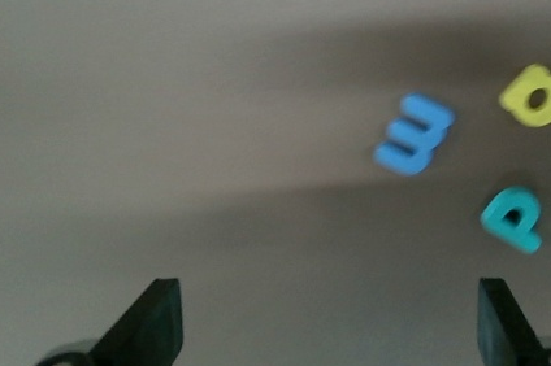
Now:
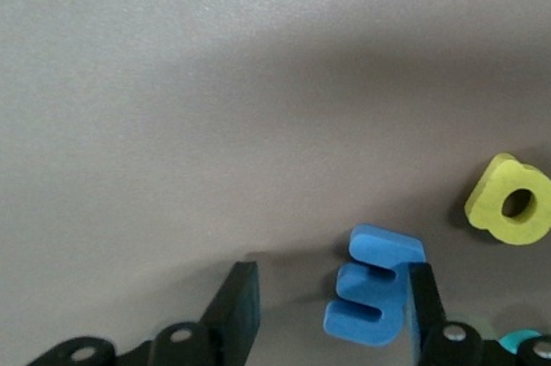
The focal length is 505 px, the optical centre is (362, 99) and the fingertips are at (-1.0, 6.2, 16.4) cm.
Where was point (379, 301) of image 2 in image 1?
[415, 144]
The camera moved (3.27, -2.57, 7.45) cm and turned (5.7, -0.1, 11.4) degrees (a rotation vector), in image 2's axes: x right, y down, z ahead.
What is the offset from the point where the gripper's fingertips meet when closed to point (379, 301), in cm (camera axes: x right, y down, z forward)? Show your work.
Match in image 1: (415, 144)
Lens distortion: small
Corrected for the turn = (415, 144) rotated by (-5.7, 0.1, -11.4) degrees = (430, 183)
Disparity in y = 183 - 301 = -118 px
Pixels from centre = 183 - 99 = 84 px
Depth = (focal length × move down - pixels from centre × move ahead) / disparity = (505 × (-2.57) - 84 × 7.45) / (-118) = (-1297.85 - 625.8) / (-118) = -1923.65 / (-118) = 16.3 cm
Right of the camera = (x - centre x) × depth / focal length = (379 - 362) × 16.3 / 505 = 0.5 cm
Down from the camera = (y - centre y) × depth / focal length = (301 - 99) × 16.3 / 505 = 6.5 cm
From the fingertips = (right, down, depth) - fingertips = (0.5, 6.5, 16.3) - (-1.0, 6.2, 16.4) = (1.5, 0.3, -0.1) cm
Between the fingers? yes
